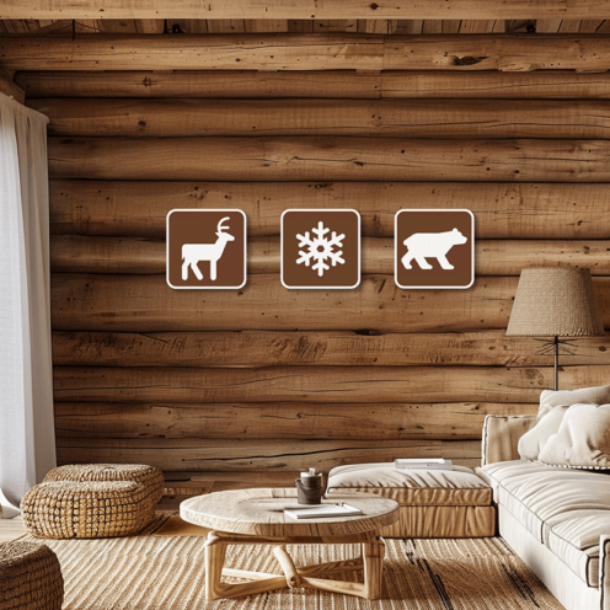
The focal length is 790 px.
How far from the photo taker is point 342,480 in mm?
4374

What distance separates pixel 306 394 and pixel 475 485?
1657mm

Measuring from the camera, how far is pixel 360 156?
18.5 ft

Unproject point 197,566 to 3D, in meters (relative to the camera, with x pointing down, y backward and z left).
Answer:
(1.28, -3.83, 0.53)

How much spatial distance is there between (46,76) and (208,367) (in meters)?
2.38

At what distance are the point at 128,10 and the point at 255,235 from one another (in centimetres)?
190

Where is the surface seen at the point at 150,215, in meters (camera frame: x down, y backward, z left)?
(-0.64, -5.68, 1.11)

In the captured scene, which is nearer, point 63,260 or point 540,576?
point 540,576

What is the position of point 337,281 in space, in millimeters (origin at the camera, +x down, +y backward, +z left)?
(-172, -5654, -235)

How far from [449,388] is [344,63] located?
7.77 feet

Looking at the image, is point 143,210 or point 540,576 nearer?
point 540,576

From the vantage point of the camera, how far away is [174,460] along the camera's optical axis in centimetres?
571

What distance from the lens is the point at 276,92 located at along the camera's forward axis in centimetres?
568

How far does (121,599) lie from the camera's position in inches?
131

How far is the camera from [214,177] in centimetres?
569

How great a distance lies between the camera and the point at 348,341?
18.6 ft

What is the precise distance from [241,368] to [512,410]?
1.98 meters

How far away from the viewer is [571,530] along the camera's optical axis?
3.05 m

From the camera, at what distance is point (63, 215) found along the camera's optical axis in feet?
18.7

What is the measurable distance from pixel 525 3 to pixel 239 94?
2.23m
